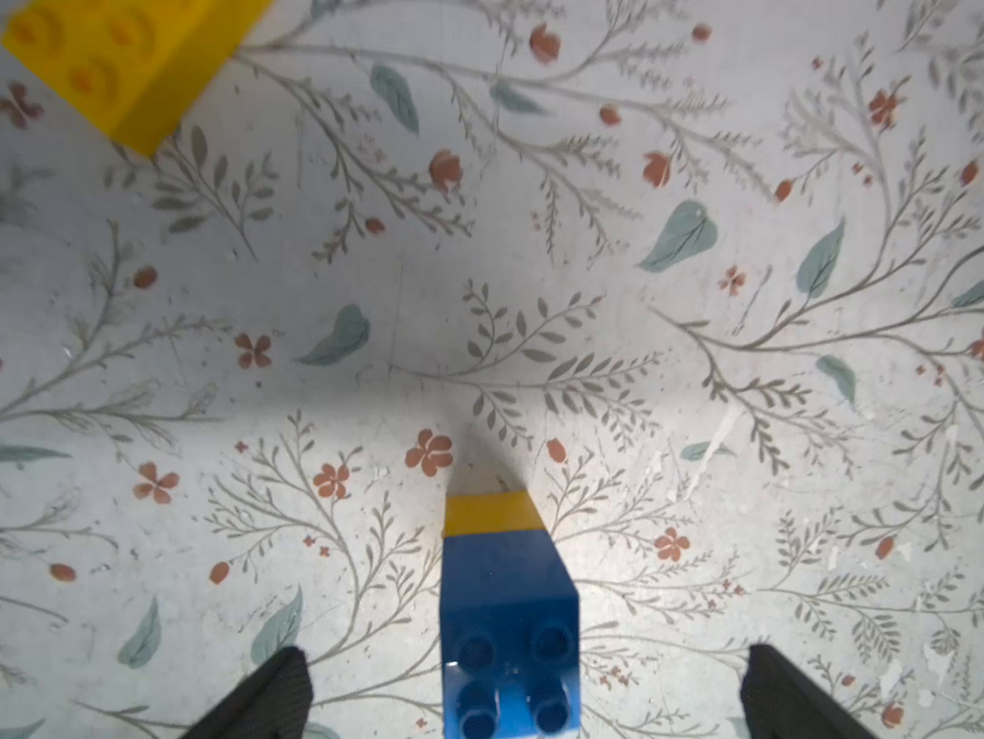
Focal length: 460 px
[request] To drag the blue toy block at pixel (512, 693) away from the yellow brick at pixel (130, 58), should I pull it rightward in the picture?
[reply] yes
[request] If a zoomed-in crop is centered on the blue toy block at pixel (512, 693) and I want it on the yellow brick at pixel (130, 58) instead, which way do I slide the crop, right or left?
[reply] left
